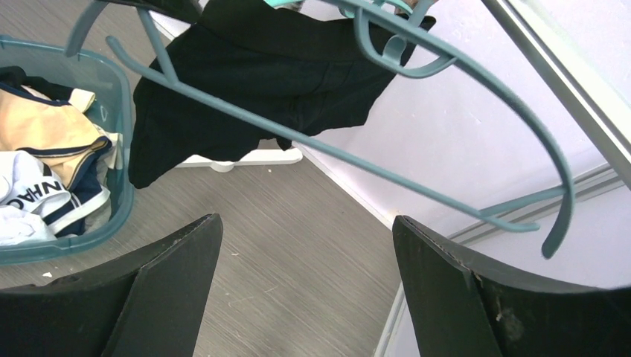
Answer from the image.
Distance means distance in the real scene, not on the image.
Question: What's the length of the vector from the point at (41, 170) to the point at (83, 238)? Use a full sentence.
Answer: The point at (41, 170) and the point at (83, 238) are 0.109 m apart.

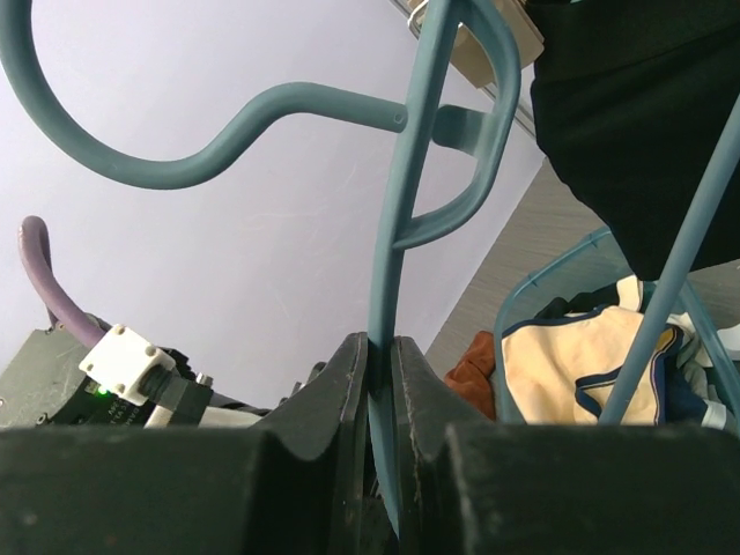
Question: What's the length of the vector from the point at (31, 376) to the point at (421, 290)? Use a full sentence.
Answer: The point at (31, 376) and the point at (421, 290) are 0.831 m apart.

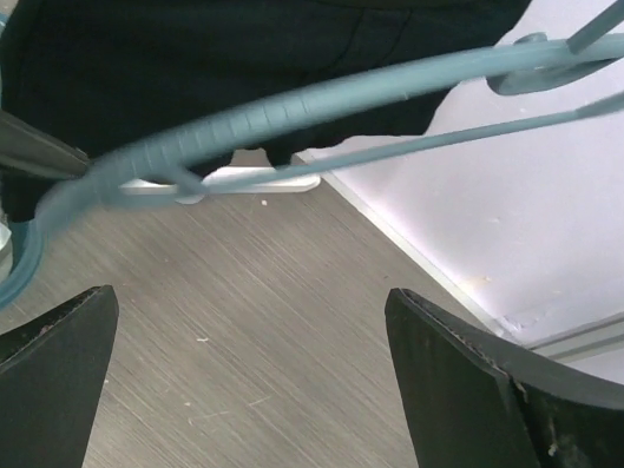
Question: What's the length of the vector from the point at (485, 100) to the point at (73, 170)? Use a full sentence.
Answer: The point at (485, 100) and the point at (73, 170) are 0.548 m apart.

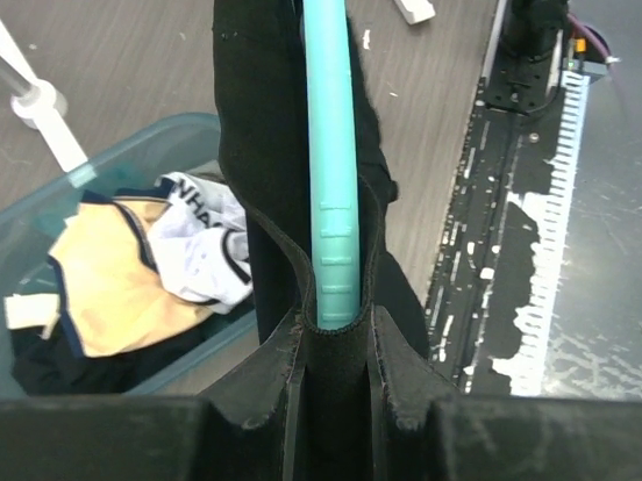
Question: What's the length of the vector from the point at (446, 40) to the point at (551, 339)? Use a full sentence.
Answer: The point at (446, 40) and the point at (551, 339) are 0.394 m apart.

